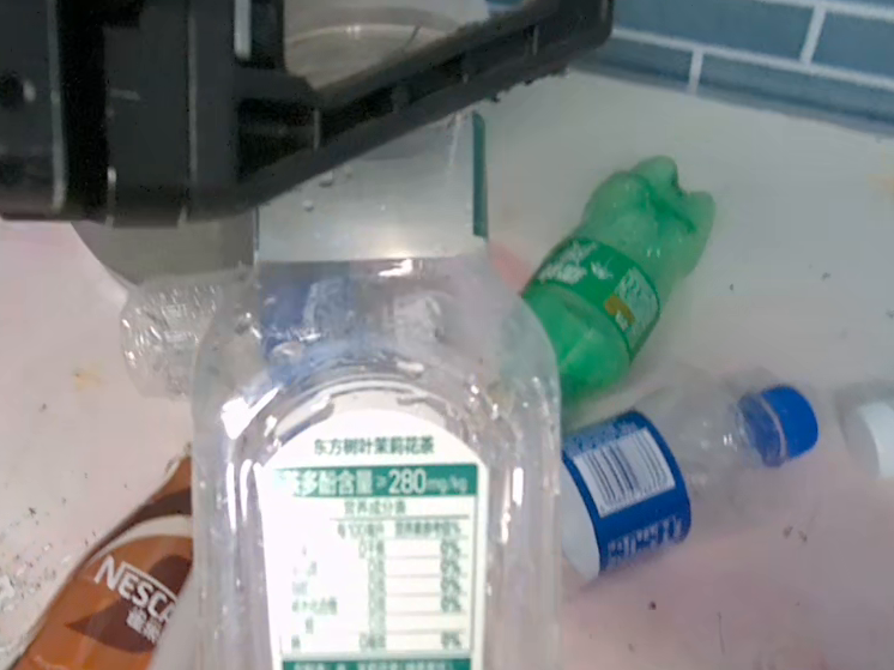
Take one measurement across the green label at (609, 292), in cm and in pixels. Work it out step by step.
Real size ≈ 5.5 cm
Edge pixels: (553, 251), (653, 324)
Size in pixels = sqrt((653 - 553)^2 + (324 - 251)^2) = 124 px
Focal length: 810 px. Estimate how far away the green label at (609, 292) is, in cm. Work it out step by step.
Distance from the camera = focal length * real size / size in pixels = 810 * 5.5 / 124 = 35.9 cm
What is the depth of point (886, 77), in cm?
47.9
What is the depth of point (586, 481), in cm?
32.6
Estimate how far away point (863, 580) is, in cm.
34.1
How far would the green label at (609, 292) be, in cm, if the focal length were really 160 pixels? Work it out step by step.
Distance from the camera = focal length * real size / size in pixels = 160 * 5.5 / 124 = 7.1 cm
